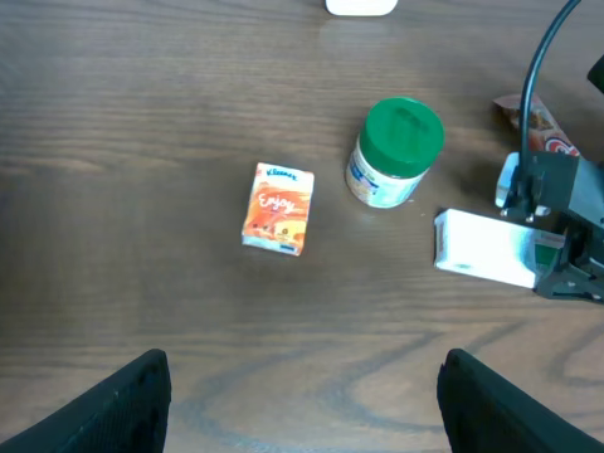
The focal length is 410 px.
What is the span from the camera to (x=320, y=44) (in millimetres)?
476

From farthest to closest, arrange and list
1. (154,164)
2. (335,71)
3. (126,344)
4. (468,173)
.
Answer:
(335,71) > (468,173) > (154,164) > (126,344)

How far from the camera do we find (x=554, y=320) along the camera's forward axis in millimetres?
363

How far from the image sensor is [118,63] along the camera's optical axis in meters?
0.433

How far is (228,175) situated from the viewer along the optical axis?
1.281 feet

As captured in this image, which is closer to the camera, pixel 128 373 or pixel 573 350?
pixel 128 373

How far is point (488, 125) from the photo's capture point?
452 mm

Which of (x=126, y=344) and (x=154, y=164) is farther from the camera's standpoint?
(x=154, y=164)

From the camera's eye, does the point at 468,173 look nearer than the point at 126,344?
No

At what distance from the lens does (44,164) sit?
37.5 cm

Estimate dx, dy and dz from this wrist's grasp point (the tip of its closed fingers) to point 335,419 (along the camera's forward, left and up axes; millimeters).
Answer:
(216, -26, -114)

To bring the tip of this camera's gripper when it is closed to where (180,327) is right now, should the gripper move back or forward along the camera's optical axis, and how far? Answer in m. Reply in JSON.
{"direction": "forward", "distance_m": 0.233}

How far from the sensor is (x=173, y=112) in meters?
0.413

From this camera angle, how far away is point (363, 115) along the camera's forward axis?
1.441 feet

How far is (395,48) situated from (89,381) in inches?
18.28

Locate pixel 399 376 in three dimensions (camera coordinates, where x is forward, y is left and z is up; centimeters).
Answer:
(33.0, -7.9, -12.2)

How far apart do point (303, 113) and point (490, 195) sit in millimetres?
208

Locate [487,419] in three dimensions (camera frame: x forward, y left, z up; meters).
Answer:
(0.071, -0.033, -0.034)

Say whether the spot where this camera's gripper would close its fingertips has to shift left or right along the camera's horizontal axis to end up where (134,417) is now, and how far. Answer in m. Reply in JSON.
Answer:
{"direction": "left", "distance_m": 0.031}

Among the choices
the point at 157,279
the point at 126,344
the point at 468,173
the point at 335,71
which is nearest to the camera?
the point at 126,344

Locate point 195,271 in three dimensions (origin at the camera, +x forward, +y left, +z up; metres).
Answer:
(0.349, 0.091, -0.038)

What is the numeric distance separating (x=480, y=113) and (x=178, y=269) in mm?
364

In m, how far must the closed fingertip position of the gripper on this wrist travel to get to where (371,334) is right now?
0.259

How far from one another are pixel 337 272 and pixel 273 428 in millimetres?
135

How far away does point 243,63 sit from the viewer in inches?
17.76

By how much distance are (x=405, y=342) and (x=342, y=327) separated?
0.178ft

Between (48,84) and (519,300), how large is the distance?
0.502 metres
